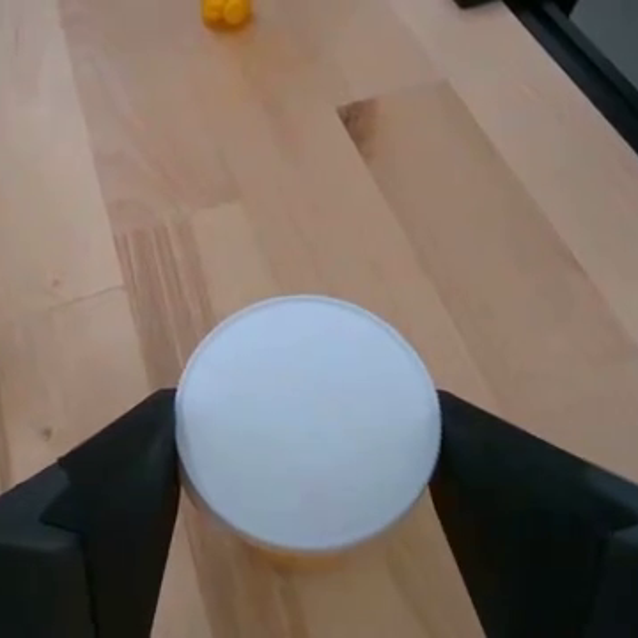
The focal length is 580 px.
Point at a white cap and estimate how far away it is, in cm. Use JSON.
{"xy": [307, 404], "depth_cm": 9.3}
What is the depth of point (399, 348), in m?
0.097
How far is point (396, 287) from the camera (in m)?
0.180
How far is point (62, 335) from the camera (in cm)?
18.0
